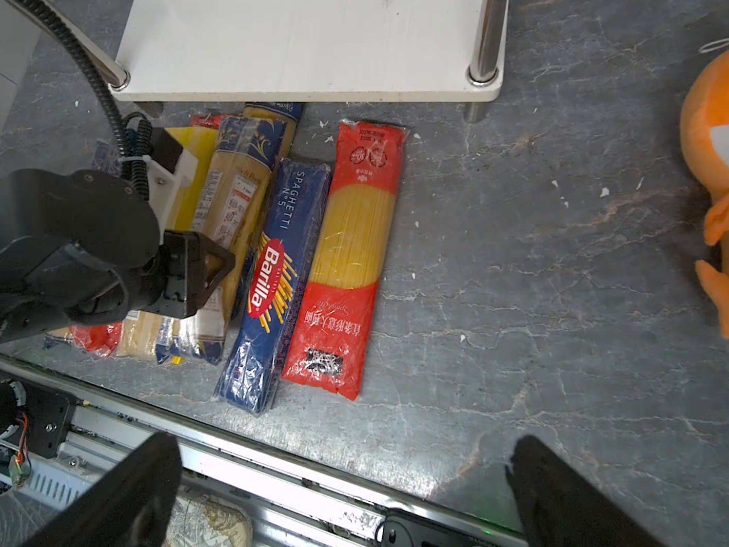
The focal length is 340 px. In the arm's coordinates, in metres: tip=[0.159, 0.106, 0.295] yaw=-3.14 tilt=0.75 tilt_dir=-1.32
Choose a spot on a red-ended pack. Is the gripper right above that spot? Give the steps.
Red-ended pack: pixel (354, 254)
Spot straight below the gripper: (401, 373)
Error right in the image ≈ -0.045 m
Error up in the image ≈ 0.117 m
Image right, in the arm's axes = (cos(yaw), sin(yaw)) = (cos(-3.14), sin(-3.14)) = (-1.000, -0.002)
Image up, in the arm's axes = (-sin(yaw), cos(yaw)) = (0.002, -1.000)
Move = error right × image right + error up × image up = -0.045 × (-1.000, -0.002) + 0.117 × (0.002, -1.000) = (0.045, -0.117) m
Target = tip + move = (0.159, 0.106) + (0.045, -0.117) = (0.204, -0.011) m
Length of the move = √(0.045² + (-0.117)²) = 0.125 m
Lined up (within 0.02 m)? 0.125 ≥ 0.02, so no
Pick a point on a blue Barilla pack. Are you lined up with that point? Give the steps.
Blue Barilla pack: pixel (279, 275)
Spot straight below the gripper: (401, 373)
Error right in the image ≈ -0.125 m
Error up in the image ≈ 0.097 m
Image right, in the arm's axes = (cos(yaw), sin(yaw)) = (cos(-3.14), sin(-3.14)) = (-1.000, -0.002)
Image up, in the arm's axes = (-sin(yaw), cos(yaw)) = (0.002, -1.000)
Move = error right × image right + error up × image up = -0.125 × (-1.000, -0.002) + 0.097 × (0.002, -1.000) = (0.125, -0.097) m
Target = tip + move = (0.159, 0.106) + (0.125, -0.097) = (0.284, 0.009) m
Length of the move = √(0.125² + (-0.097)²) = 0.158 m
Lined up (within 0.02 m)? 0.158 ≥ 0.02, so no
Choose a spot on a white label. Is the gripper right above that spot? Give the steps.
White label: pixel (241, 195)
Spot straight below the gripper: (401, 373)
Error right in the image ≈ -0.166 m
Error up in the image ≈ 0.180 m
Image right, in the arm's axes = (cos(yaw), sin(yaw)) = (cos(-3.14), sin(-3.14)) = (-1.000, -0.002)
Image up, in the arm's axes = (-sin(yaw), cos(yaw)) = (0.002, -1.000)
Move = error right × image right + error up × image up = -0.166 × (-1.000, -0.002) + 0.180 × (0.002, -1.000) = (0.166, -0.180) m
Target = tip + move = (0.159, 0.106) + (0.166, -0.180) = (0.325, -0.074) m
Length of the move = √(0.166² + (-0.180)²) = 0.245 m
Lined up (within 0.02 m)? 0.245 ≥ 0.02, so no
